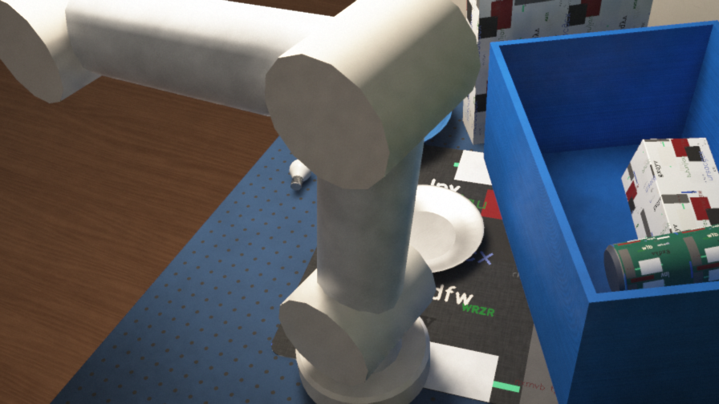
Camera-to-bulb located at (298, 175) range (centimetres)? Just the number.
95.0
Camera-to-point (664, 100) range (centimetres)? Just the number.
93.0
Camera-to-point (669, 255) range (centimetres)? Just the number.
67.4
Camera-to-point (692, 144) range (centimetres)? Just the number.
78.6
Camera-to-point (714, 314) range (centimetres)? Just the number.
61.0
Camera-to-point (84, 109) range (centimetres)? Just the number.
231.4
